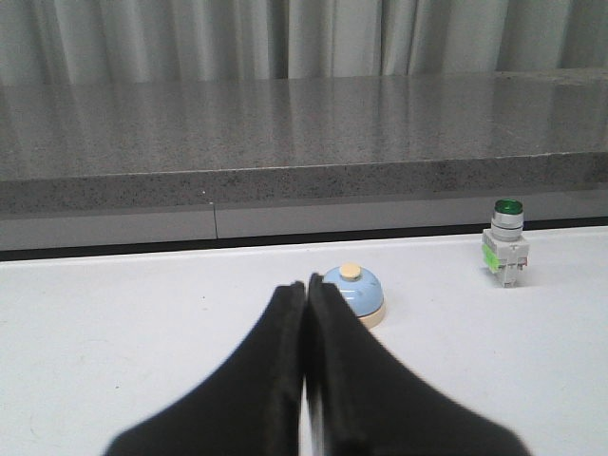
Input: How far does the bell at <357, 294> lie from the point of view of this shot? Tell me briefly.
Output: The bell at <357, 294> is at a depth of 39.8cm.
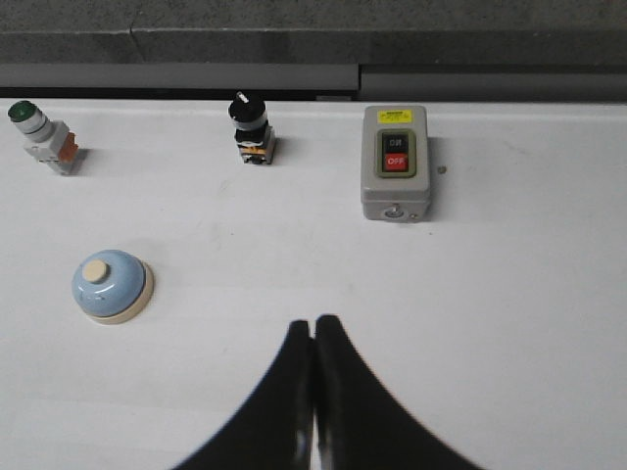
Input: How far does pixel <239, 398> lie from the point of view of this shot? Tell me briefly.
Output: Pixel <239, 398> is at a depth of 37.1cm.
